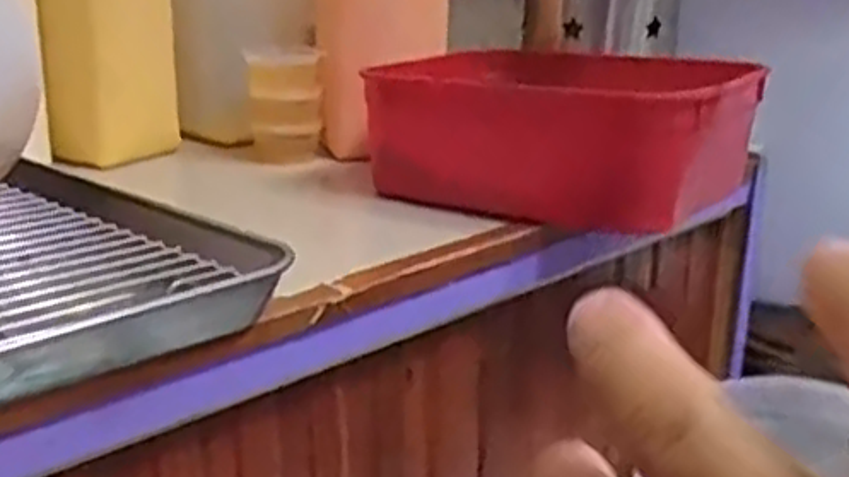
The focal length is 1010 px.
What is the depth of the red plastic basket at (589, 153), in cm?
56.6
